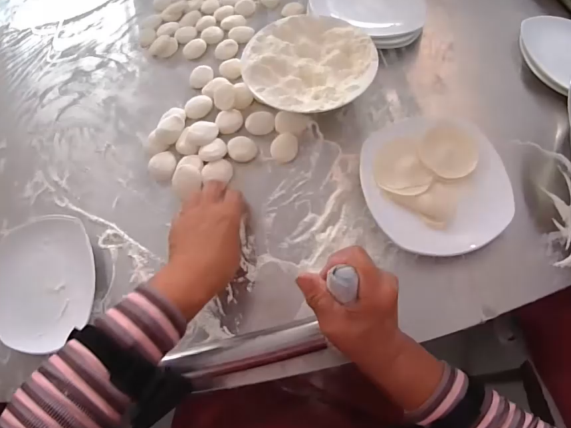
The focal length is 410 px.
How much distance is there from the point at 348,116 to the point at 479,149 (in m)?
0.18

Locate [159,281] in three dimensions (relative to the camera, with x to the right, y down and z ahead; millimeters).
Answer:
(-111, 60, 345)

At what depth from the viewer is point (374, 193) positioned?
456 mm

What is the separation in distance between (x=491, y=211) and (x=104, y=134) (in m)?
0.54

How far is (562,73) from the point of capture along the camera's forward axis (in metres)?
0.51

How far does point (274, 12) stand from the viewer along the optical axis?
623 mm

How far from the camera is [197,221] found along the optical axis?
0.39m

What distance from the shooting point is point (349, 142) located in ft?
1.65

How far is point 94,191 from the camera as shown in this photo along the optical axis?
0.52 m

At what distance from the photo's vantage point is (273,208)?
0.48m

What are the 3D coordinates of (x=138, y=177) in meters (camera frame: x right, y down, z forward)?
(-0.194, -0.045, 0.511)

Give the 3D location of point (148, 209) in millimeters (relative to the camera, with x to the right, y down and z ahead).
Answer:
(-172, -4, 493)

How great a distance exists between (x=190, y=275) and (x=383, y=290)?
0.16 m

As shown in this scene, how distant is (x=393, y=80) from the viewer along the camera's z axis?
21.61 inches

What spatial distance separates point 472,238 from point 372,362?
198 mm

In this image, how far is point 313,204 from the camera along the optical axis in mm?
476

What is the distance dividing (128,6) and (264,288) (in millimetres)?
603

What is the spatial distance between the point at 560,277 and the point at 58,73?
0.85m
